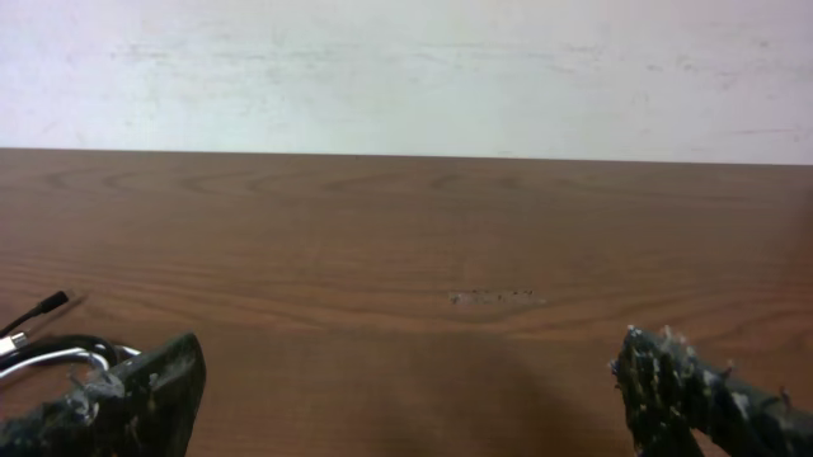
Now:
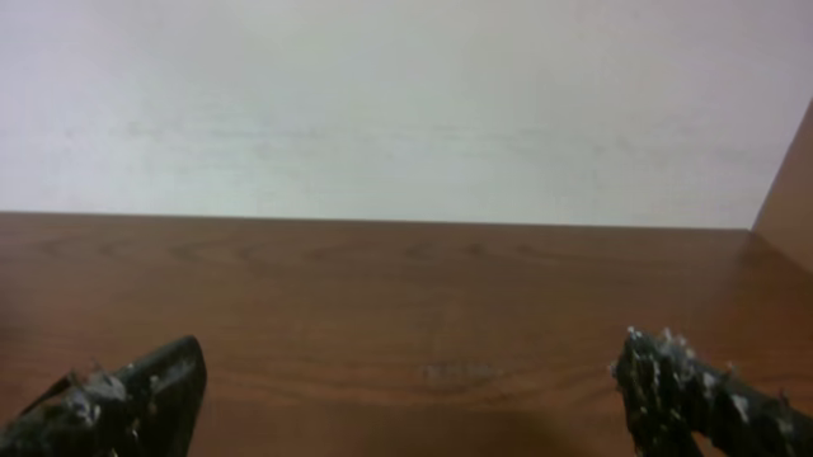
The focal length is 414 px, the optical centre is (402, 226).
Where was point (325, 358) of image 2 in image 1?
[341, 284]
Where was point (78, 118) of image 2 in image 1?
[75, 41]
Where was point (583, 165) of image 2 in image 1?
[631, 89]
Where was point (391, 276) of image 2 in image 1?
[414, 206]
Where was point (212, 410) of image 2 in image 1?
[215, 333]
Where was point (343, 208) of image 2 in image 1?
[361, 142]
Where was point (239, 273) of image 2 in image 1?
[248, 203]
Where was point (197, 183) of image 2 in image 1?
[205, 114]
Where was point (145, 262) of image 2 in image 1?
[149, 193]
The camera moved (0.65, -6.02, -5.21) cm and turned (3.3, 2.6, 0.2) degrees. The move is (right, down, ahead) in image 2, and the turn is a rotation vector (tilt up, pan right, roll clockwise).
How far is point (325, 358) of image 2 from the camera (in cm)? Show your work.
Same point in image 1: (341, 284)
Lens distortion: small
Without the rotation = (341, 284) rotated by (-3.3, -2.6, -0.2) degrees = (321, 309)
Shift in y = 309 - 358 = -49 px
Pixels from centre = 309 - 226 = 83 px
Depth = (focal length * move down - pixels from centre * move ahead) / shift = (414 * (-6.02) - 83 * (-5.21)) / (-49) = (-2492.28 - (-432.43)) / (-49) = -2059.85 / (-49) = 42.0 cm
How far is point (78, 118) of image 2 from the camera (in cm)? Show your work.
Same point in image 1: (75, 41)
Lens distortion: small
Without the rotation = (75, 41) rotated by (-3.3, -2.6, -0.2) degrees = (51, 64)
Shift in y = 64 - 118 = -54 px
Pixels from centre = 64 - 226 = -162 px
Depth = (focal length * move down - pixels from centre * move ahead) / shift = (414 * (-6.02) - (-162) * (-5.21)) / (-54) = (-2492.28 - 844.02) / (-54) = -3336.3 / (-54) = 61.8 cm
